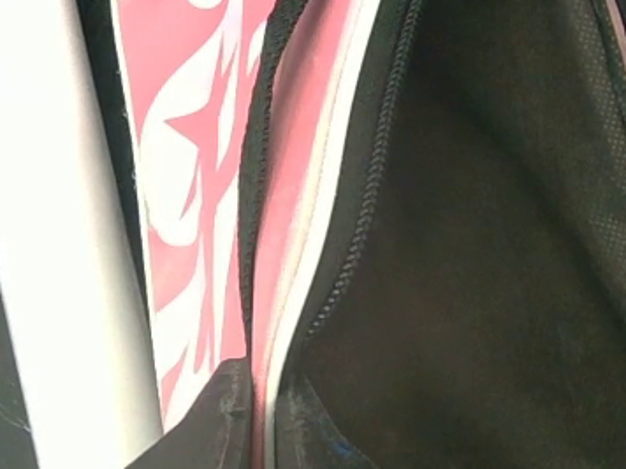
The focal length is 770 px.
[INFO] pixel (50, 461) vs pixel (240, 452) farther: pixel (50, 461)
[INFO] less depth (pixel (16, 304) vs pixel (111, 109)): pixel (16, 304)
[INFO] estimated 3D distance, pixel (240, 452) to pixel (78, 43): 32 cm
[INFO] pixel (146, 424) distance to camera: 35 cm
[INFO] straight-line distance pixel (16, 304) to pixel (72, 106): 10 cm
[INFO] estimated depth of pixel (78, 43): 38 cm
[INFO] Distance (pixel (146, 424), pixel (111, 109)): 17 cm
